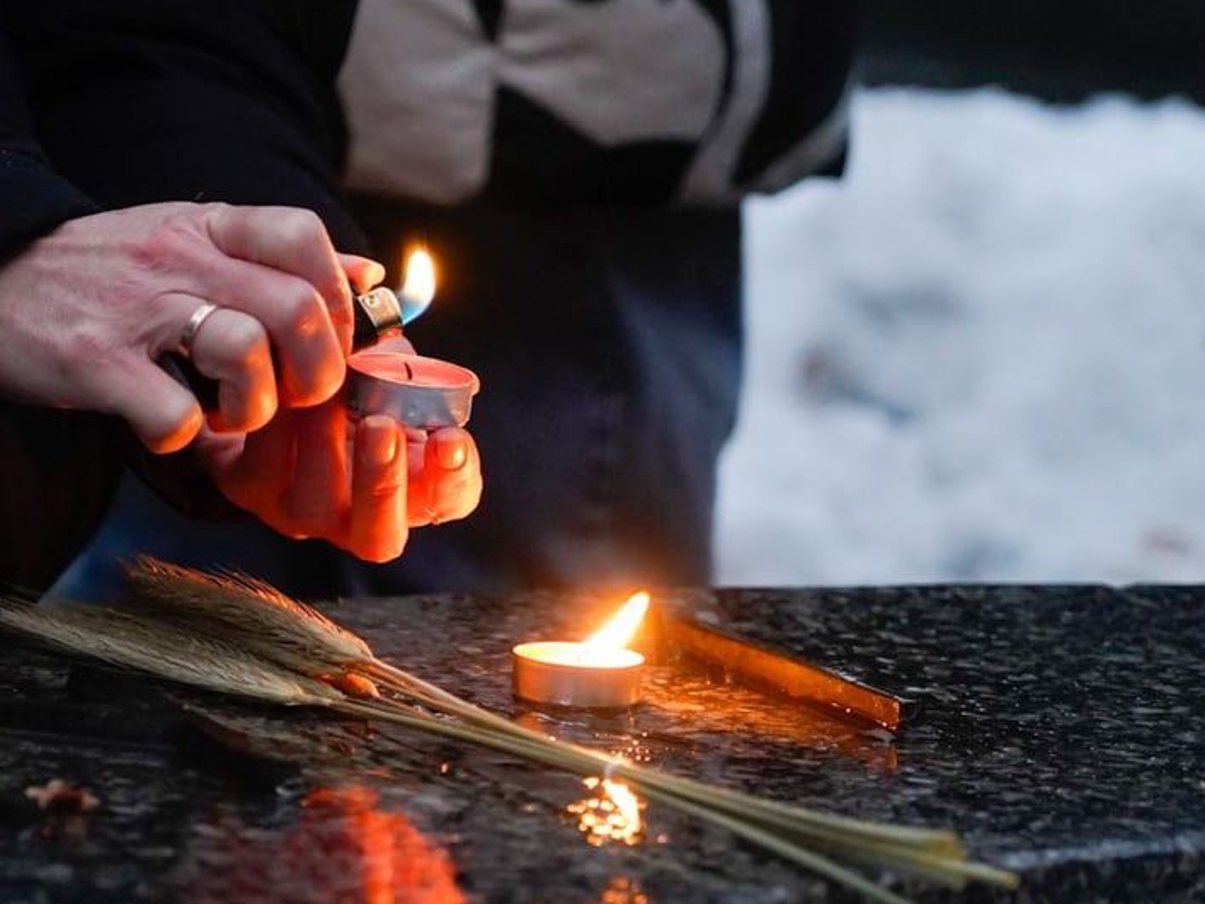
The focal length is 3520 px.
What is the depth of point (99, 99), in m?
1.277
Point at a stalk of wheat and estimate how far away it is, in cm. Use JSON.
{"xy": [376, 690], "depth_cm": 105.8}
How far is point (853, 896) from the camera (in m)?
0.917
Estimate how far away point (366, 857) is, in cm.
92.8
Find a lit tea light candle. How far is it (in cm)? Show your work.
Location: (411, 371)
Opposite edges: (411, 426), (417, 249)
Span in the image = √((417 - 411)² + (426 - 249)²) = 177 px
Physical span ≈ 5.3 cm
Depth = focal length × physical span / span in the image = 3520 × 5.3 / 177 = 105.4 cm
